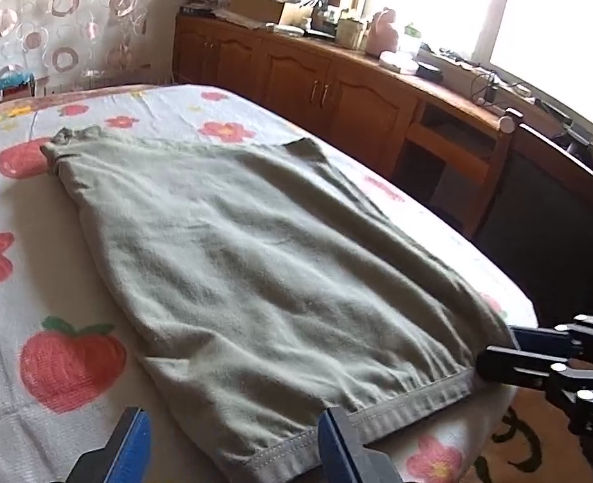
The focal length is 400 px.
Q: Where in the image can you see the grey-green pants?
A: x=270, y=300
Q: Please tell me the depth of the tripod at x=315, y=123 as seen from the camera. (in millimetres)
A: not in this picture
